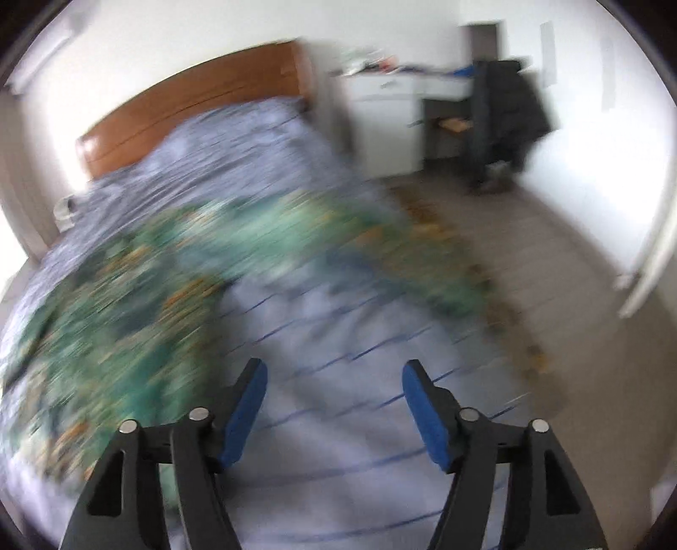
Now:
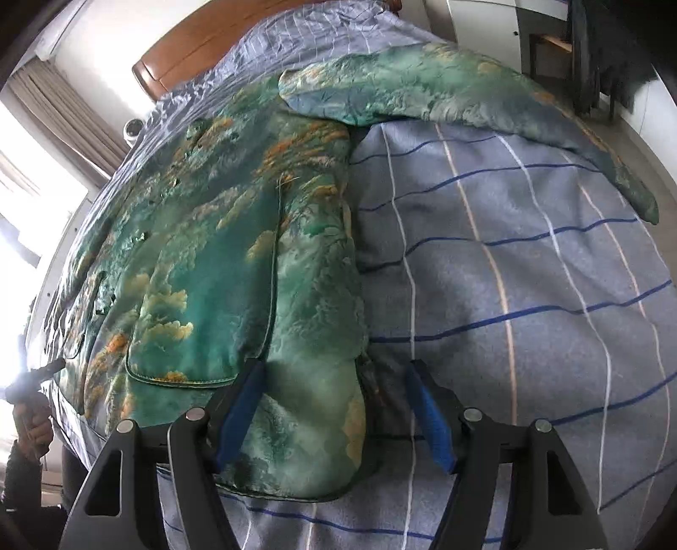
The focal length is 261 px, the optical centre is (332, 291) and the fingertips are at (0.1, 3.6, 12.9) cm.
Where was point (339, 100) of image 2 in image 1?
[215, 259]
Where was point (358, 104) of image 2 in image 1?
[227, 263]
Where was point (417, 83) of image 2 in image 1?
[267, 244]
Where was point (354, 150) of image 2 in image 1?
[220, 305]
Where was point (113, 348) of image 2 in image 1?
[75, 431]
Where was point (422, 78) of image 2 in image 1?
[269, 242]
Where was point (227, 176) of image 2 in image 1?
[140, 317]
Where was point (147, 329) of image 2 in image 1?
[101, 422]
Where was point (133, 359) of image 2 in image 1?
[94, 441]
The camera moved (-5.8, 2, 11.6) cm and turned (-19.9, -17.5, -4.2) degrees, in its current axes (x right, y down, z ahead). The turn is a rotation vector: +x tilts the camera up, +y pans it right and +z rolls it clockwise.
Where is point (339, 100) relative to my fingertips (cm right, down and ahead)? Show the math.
In image 1: (215, 259)
Lens distortion: too large to triangulate
Depth ≈ 21.1 cm
Right of the camera ≈ 0.7 cm
Down from the camera ≈ -19.3 cm
Offset = (right, down, depth) - fingertips = (0.7, -19.3, 21.1) - (0.1, 3.6, 12.9) = (0.6, -22.9, 8.2) cm
Between the fingers? no
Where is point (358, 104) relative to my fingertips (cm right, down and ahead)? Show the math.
In image 1: (227, 263)
Lens distortion: too large to triangulate
Depth ≈ 20.6 cm
Right of the camera ≈ 2.5 cm
Down from the camera ≈ -18.4 cm
Offset = (right, down, depth) - fingertips = (2.5, -18.4, 20.6) - (0.1, 3.6, 12.9) = (2.4, -22.0, 7.7) cm
Between the fingers? no
